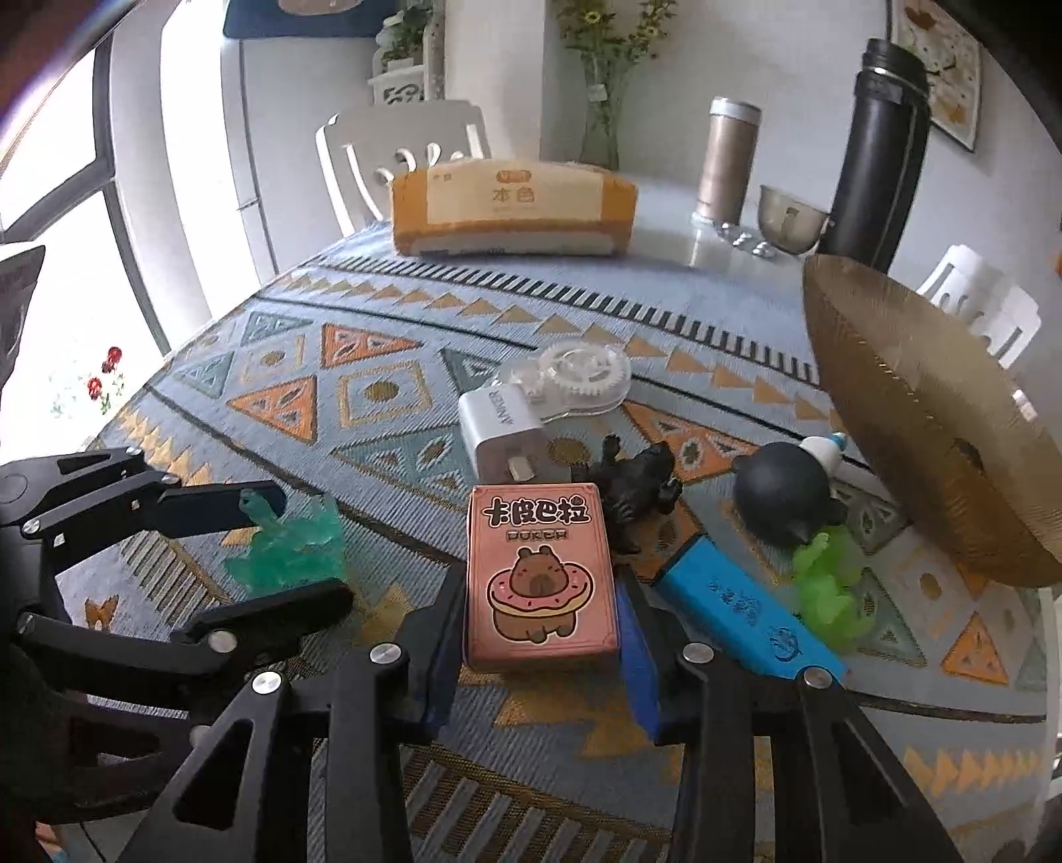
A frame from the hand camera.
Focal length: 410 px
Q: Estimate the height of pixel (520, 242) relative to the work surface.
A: 0.015 metres
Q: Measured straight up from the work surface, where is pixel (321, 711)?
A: 0.048 metres
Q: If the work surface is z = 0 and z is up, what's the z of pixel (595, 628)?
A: 0.025 metres
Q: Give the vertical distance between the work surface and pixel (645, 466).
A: 0.022 metres
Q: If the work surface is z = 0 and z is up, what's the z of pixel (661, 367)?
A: 0.000 metres
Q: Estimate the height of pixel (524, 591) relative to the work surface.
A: 0.024 metres
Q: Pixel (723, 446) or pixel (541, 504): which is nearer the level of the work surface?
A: pixel (723, 446)
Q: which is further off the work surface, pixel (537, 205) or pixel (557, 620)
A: pixel (537, 205)
